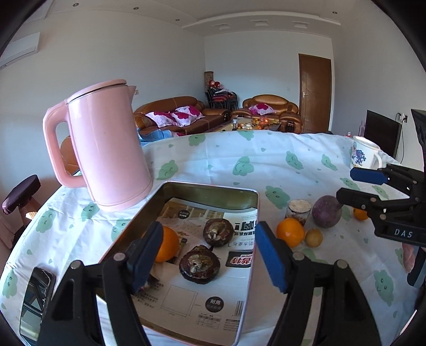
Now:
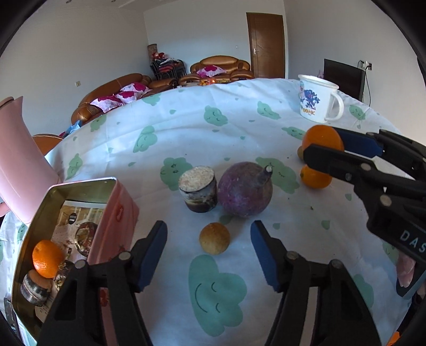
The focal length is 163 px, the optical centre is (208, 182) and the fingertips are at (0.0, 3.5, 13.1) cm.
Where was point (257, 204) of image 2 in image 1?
[333, 221]
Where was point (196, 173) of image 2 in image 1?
[300, 203]
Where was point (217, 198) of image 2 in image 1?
[308, 218]
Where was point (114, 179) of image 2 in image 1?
[253, 191]
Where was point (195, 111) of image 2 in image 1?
[280, 154]
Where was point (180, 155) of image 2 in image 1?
[277, 186]
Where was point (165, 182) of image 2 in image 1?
[272, 202]
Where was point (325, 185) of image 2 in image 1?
[366, 218]
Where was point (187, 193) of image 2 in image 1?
[292, 212]
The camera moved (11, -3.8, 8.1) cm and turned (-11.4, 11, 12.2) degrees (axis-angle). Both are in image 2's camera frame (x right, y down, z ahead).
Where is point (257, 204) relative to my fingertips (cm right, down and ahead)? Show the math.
Match in image 1: (333, 221)
Lens distortion: too large to triangulate
Depth ≈ 12.9 cm
Right of the camera ≈ 4.0 cm
Down from the camera ≈ 1.9 cm
From the fingertips = (right, down, depth) − fingertips = (4.0, 1.9, 12.9) − (0.0, 3.5, 13.1) = (4.0, -1.6, -0.2) cm
If I closed now, would that point be between the fingertips? maybe
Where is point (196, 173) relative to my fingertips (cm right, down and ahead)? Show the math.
Match in image 1: (300, 203)
Lens distortion: too large to triangulate
Depth ≈ 15.5 cm
Right of the camera = (x − centre x) × depth ÷ focal length = (196 − 208) × 15.5 ÷ 163 = -1.1 cm
Down from the camera = (y − centre y) × depth ÷ focal length = (173 − 182) × 15.5 ÷ 163 = -0.9 cm
From the fingertips = (right, down, depth) − fingertips = (-1.1, -0.9, 15.5) − (0.0, 3.5, 13.1) = (-1.1, -4.4, 2.4) cm
If I closed now, would that point be between the fingertips? no
